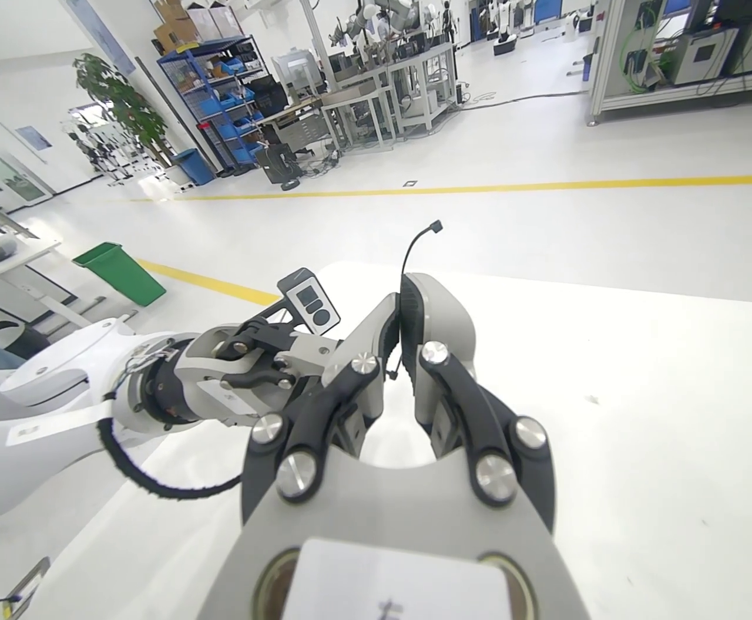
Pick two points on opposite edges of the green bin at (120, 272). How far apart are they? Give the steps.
True size ≈ 25.2 cm
Edge pixels: (112, 286), (131, 257)
Size in pixels = √((131 − 112)² + (286 − 257)²) = 35 px
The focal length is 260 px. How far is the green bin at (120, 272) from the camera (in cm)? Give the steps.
Depth = focal length × true size ÷ size in pixels = 260 × 25.2 ÷ 35 = 187.2 cm
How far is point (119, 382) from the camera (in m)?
0.17
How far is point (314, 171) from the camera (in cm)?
360.9
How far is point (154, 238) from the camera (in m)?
3.26
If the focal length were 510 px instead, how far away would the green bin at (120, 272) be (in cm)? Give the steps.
Depth = focal length × true size ÷ size in pixels = 510 × 25.2 ÷ 35 = 367.2 cm
